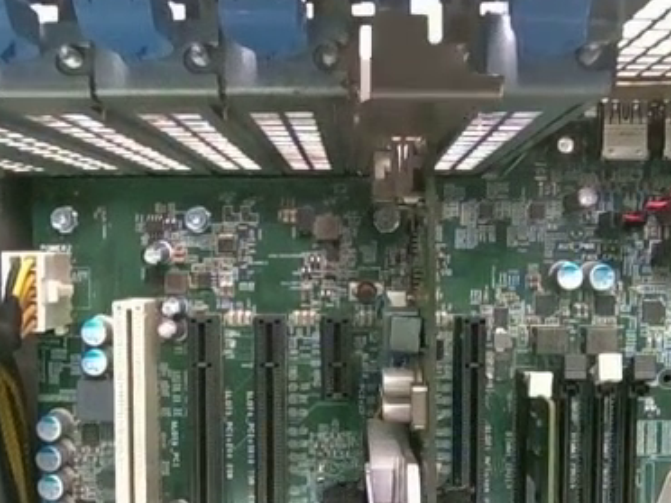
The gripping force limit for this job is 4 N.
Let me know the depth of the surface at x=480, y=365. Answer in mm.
212

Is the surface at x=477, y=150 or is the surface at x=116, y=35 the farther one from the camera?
surface at x=477, y=150

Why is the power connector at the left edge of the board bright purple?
It is not purple; it is white.

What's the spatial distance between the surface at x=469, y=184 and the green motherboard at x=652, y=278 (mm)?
64

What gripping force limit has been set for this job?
The limit is 4 N.

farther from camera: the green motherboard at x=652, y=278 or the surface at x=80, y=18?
green motherboard at x=652, y=278

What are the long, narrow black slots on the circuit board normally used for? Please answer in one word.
Expansion

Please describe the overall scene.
The photo shows the inside of a computer case, with a green circuit board populated by slots, capacitors and small chips. A metal panel with ventilated slot covers and blue parts runs along the top. A white connector with yellow and black wires is at the left, and memory slots are at the lower right.

